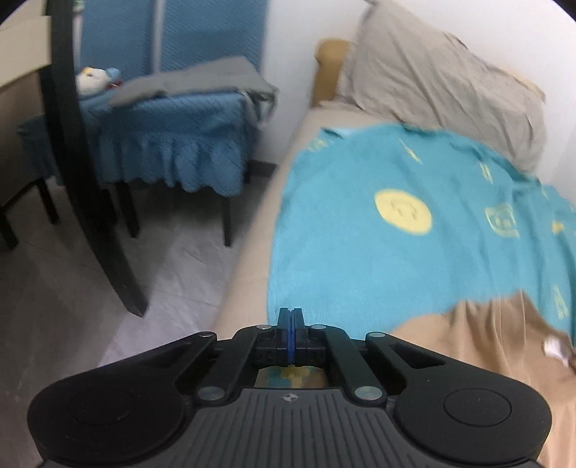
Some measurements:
Give the depth of the surface at (x=509, y=225) relative to the camera.
28.3 cm.
Give the depth of the surface at (x=120, y=58) relative to the camera.
63.8 cm.
Give the depth of the surface at (x=89, y=379) relative to the camera.
5.0 cm.
Give the depth of the surface at (x=272, y=130) relative to the camera.
87.7 cm.
